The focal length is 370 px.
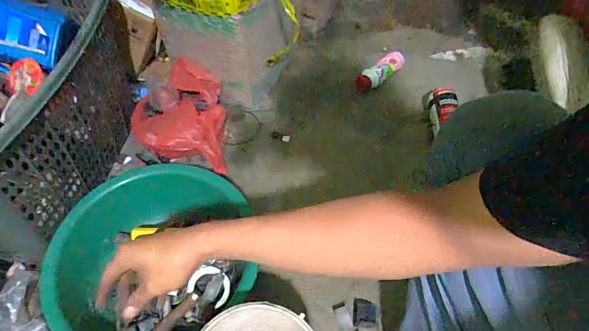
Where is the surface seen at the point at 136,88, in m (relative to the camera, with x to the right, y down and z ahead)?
(-0.418, -0.202, 0.964)

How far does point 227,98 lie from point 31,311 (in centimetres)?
59.8

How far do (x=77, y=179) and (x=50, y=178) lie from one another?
71 millimetres

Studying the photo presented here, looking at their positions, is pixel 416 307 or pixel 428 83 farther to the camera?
pixel 428 83

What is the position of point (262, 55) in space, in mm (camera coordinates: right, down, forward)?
(-74, -250, 860)

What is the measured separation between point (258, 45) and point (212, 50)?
10.3 centimetres

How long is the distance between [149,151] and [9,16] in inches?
14.27

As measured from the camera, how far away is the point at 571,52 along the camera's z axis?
2.398 feet

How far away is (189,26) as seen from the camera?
31.51 inches

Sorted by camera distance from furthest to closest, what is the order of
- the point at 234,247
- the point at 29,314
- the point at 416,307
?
1. the point at 29,314
2. the point at 416,307
3. the point at 234,247

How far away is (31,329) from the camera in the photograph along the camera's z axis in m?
0.601

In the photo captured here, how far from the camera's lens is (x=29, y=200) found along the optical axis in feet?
1.902

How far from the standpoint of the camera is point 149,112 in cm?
86.8

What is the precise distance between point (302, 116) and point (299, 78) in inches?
3.74

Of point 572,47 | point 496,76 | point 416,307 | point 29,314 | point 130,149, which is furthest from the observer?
point 496,76

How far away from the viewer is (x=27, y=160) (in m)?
0.557

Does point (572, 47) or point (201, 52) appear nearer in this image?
point (572, 47)

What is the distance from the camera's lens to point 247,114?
0.928m

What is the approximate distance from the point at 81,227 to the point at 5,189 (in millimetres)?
166

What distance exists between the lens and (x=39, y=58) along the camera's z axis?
57.3 cm

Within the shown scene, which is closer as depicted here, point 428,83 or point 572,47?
point 572,47

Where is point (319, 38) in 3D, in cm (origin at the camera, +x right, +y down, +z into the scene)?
(6.5, -34.1, 103.6)

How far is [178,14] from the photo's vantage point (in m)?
0.784
